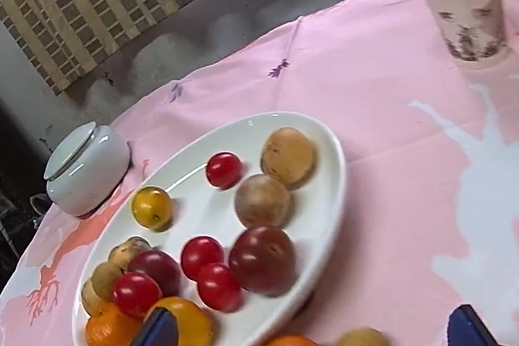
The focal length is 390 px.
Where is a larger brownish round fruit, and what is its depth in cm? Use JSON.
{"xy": [262, 258], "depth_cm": 21.2}
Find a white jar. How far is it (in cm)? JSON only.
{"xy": [90, 163], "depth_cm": 44.8}
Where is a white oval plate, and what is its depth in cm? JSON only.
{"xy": [206, 209], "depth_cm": 33.2}
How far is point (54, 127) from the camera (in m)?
1.24
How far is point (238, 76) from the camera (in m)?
0.50
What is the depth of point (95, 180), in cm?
45.7
